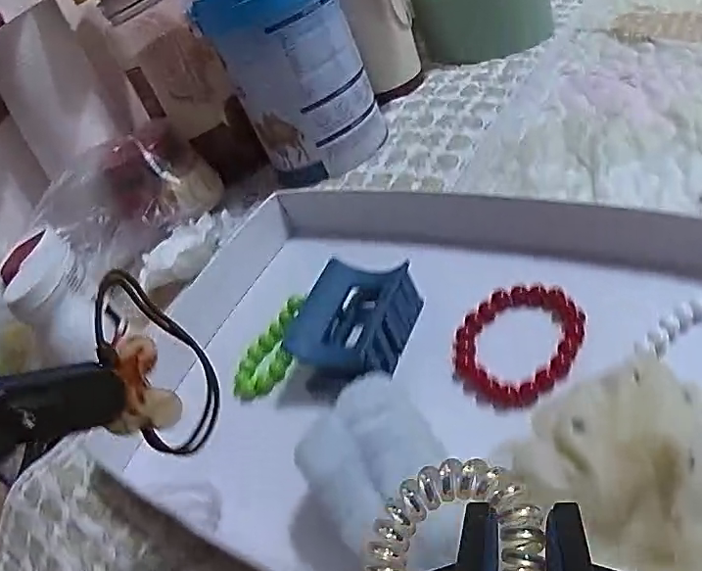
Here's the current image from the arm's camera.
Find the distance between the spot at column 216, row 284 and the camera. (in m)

0.381 m

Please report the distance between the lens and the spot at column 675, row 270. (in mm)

268 mm

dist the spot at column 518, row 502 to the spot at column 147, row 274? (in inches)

14.0 in

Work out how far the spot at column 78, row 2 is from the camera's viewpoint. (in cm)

46.0 cm

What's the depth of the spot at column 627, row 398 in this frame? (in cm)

19.3 cm

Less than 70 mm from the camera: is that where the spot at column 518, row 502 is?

no

